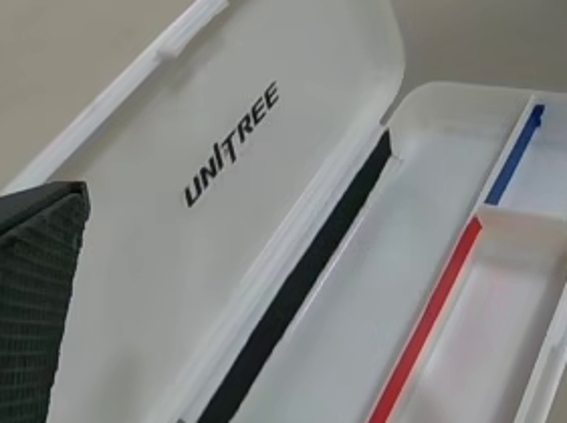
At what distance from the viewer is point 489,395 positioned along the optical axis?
21.5 centimetres

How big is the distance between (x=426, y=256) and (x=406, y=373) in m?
0.045

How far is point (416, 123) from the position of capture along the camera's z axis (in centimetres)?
29.6

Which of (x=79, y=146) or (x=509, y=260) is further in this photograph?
(x=509, y=260)

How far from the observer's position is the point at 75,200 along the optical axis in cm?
10.0

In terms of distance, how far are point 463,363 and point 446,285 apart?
0.026 metres

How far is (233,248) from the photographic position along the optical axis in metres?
0.241

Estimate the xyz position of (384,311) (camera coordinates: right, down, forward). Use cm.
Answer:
(3.1, 3.1, 24.7)

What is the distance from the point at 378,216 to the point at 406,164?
27mm

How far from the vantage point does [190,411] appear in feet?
0.745

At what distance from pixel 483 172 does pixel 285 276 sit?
7.9cm

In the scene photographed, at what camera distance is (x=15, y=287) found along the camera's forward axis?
7.8cm

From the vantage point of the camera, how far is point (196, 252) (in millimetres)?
226

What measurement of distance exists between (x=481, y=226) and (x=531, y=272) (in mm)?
22

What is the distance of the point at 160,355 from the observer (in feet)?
0.728

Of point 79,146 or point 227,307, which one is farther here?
point 227,307

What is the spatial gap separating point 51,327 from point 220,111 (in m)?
0.138

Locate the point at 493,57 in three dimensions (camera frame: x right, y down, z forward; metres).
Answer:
(0.088, -0.065, 0.329)

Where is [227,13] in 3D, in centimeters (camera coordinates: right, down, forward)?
(-1.6, -5.4, 21.4)

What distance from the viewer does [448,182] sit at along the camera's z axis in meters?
0.276
